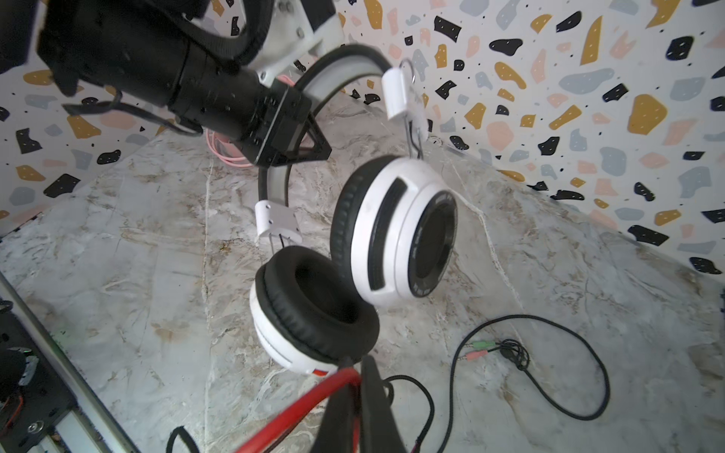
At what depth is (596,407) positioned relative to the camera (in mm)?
365

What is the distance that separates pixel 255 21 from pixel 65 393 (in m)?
0.509

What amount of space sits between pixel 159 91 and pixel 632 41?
567mm

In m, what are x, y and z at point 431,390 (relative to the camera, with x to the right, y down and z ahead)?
(0.108, 0.226, 0.368)

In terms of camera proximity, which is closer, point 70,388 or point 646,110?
point 70,388

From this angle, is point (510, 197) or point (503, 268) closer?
point (503, 268)

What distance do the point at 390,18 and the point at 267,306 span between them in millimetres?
576

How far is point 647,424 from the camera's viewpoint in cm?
35.8

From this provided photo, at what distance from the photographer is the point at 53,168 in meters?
0.523

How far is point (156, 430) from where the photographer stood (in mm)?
337

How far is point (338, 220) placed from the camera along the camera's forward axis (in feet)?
0.541

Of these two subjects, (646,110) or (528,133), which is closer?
(646,110)

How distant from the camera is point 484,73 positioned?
48.5 centimetres

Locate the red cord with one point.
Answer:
[310,400]

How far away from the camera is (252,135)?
0.214 meters

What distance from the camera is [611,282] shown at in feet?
1.496

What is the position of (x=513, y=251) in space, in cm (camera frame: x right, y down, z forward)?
(29.3, 4.9, 47.7)

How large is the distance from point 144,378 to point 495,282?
565 mm
